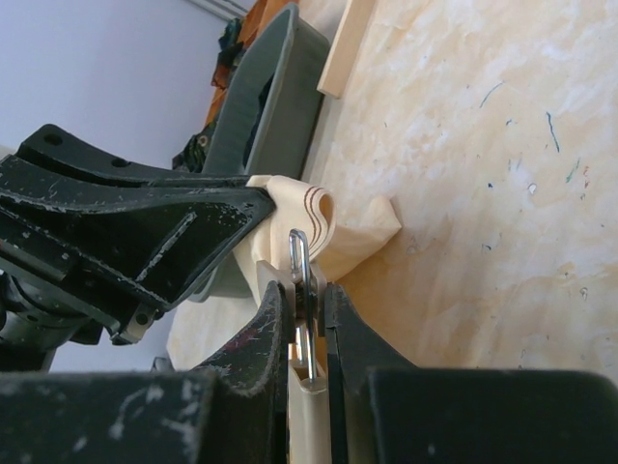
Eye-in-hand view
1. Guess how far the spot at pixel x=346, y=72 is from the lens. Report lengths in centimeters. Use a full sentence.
Measured from the camera, the spot at pixel x=346, y=72 is 41.7 centimeters away.
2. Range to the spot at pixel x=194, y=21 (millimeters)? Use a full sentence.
The estimated depth of the spot at pixel x=194, y=21 from the camera is 878 millimeters.
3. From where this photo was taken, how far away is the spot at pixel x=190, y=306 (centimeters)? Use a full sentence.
The spot at pixel x=190, y=306 is at a depth of 73.6 centimeters.
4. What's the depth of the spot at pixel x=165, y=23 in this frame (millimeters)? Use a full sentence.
Seen from the camera, the spot at pixel x=165, y=23 lies at a depth of 856 millimeters.
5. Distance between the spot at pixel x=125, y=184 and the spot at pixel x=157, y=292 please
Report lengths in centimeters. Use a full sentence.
The spot at pixel x=157, y=292 lies at a distance from the spot at pixel x=125, y=184 of about 5.4 centimeters.
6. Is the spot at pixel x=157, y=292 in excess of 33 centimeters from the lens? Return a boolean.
false
